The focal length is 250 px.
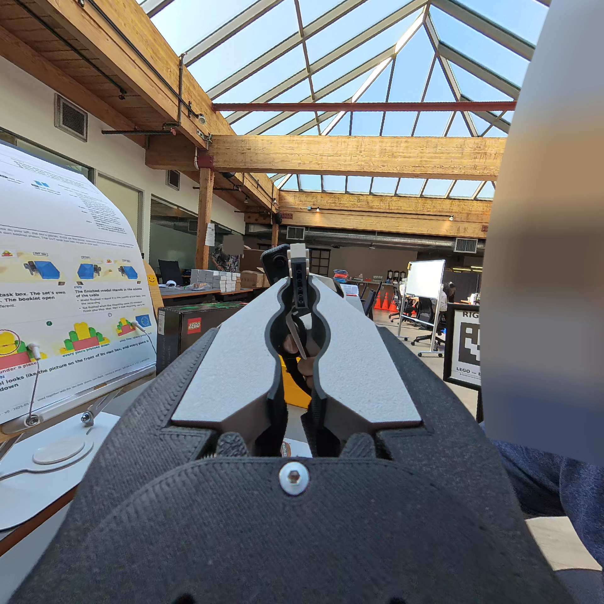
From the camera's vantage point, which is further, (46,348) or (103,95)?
(103,95)

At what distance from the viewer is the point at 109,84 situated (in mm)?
3570

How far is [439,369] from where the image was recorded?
11.060 ft

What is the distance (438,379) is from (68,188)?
614 millimetres

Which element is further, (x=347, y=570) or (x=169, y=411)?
(x=169, y=411)

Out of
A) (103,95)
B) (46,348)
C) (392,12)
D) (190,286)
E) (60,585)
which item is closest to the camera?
(60,585)

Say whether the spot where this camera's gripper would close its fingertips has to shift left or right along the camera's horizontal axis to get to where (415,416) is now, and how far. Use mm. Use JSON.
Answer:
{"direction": "right", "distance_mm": 30}

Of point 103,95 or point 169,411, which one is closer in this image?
point 169,411

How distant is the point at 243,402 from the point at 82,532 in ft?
0.119

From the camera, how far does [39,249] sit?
35.0 centimetres

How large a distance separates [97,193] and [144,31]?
14.202ft

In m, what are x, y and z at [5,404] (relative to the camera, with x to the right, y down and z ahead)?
(-0.329, 0.114, 0.282)

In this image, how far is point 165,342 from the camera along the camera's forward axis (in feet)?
1.335

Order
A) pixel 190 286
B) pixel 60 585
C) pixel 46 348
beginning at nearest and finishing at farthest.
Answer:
pixel 60 585 → pixel 46 348 → pixel 190 286

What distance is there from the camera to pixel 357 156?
14.047ft

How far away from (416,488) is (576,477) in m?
0.358

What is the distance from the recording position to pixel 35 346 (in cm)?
31.9

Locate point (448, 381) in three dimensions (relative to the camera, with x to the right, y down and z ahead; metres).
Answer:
(0.572, 0.308, 0.987)

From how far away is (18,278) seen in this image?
321 millimetres

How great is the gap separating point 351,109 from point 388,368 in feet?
17.135

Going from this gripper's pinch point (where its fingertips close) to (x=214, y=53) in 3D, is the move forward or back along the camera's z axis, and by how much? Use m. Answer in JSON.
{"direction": "forward", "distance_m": 3.893}

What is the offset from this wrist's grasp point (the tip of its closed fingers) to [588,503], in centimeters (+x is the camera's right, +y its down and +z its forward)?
(27.8, 21.0, 9.3)

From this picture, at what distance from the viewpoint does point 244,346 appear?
0.087 meters

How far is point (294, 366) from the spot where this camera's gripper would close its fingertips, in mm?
137

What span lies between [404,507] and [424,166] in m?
5.057

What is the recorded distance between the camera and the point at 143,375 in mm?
439

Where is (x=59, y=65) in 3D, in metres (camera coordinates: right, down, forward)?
(-3.161, -3.083, 3.309)
